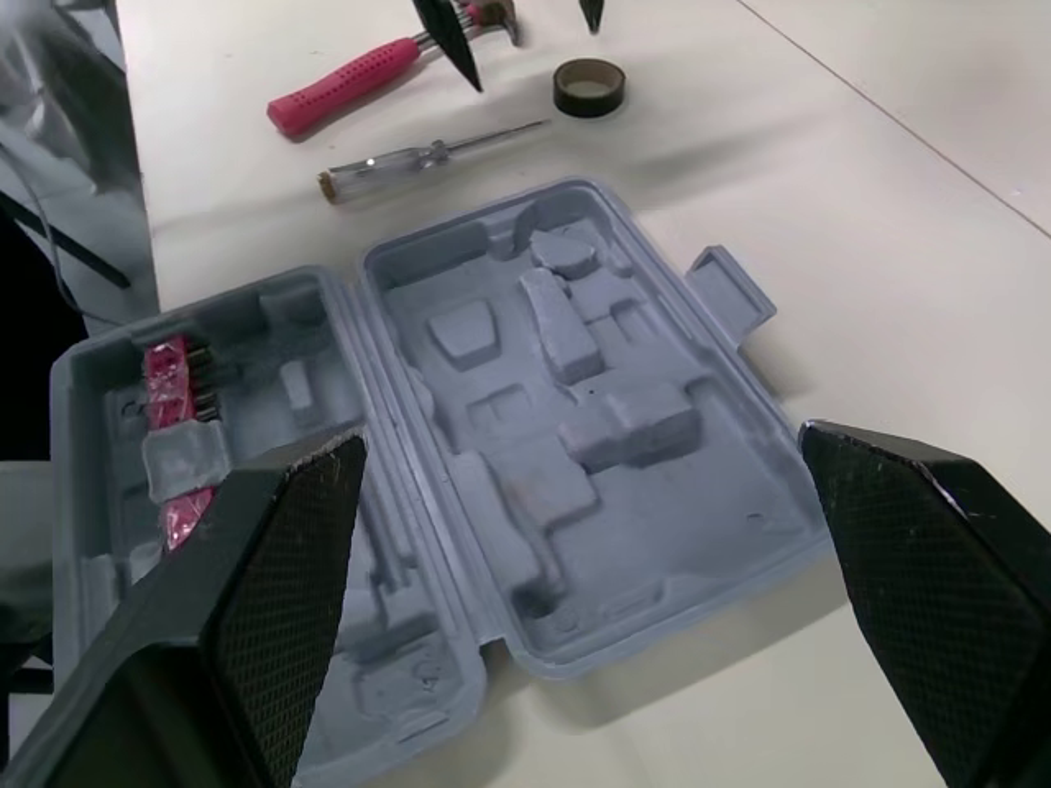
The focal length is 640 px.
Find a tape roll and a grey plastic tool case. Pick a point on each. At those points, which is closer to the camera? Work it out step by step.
Tape roll: at (588, 86), depth ≈ 37.8 cm
Grey plastic tool case: at (588, 480), depth ≈ 22.8 cm
Compare the depths: 22.8 < 37.8
Answer: grey plastic tool case
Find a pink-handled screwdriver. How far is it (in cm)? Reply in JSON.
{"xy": [304, 107], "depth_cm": 36.4}
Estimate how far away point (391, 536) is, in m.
0.214
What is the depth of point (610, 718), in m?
0.192
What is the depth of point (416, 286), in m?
0.287
